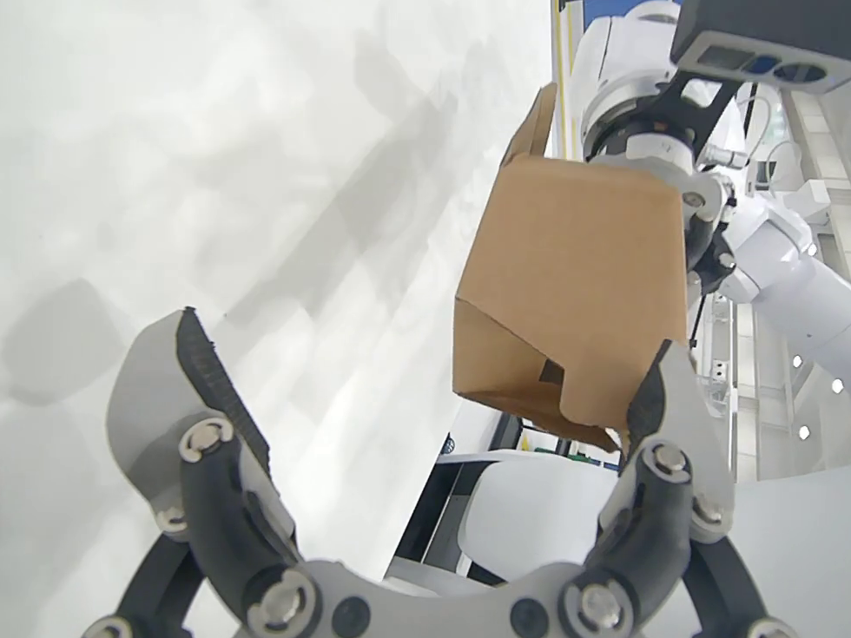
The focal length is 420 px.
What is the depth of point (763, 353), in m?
5.02
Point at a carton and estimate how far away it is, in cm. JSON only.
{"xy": [575, 286], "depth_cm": 14.9}
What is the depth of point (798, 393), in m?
4.61
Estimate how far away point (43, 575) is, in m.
0.12
